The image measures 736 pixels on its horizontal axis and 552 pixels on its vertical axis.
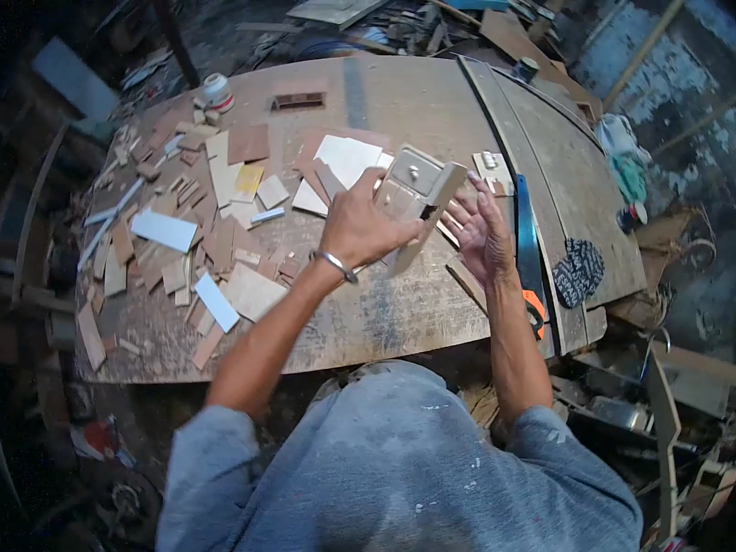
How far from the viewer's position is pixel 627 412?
726 millimetres

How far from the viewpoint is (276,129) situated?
2.776 ft

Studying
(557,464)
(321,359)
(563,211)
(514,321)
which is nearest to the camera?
(557,464)

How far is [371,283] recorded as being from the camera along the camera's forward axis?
0.745 metres

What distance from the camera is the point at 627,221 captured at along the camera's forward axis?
0.899 metres

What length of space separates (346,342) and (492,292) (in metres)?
0.423

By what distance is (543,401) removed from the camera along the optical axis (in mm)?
324

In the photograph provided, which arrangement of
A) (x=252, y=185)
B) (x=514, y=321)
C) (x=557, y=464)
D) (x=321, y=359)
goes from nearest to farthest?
1. (x=557, y=464)
2. (x=514, y=321)
3. (x=321, y=359)
4. (x=252, y=185)

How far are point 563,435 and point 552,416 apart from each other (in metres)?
0.044

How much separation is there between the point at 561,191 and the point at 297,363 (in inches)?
43.10

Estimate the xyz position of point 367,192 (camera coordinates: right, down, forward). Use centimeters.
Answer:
(-0.1, -9.3, 30.8)

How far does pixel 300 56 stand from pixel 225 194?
1.660 metres

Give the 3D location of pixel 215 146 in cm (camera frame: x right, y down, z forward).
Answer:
(-53.3, -44.9, 80.0)

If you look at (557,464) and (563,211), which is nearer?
(557,464)

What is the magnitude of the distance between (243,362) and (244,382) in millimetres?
22

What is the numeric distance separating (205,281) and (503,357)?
2.432 ft

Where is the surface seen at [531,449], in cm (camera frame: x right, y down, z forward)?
(19.6, 21.3, 25.4)

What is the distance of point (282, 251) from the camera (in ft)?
2.449

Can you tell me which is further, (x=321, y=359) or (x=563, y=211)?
(x=563, y=211)

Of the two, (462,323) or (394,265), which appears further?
(462,323)

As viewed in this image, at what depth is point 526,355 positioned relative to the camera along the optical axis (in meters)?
0.349

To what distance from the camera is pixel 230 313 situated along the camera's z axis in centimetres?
66.7

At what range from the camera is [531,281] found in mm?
767
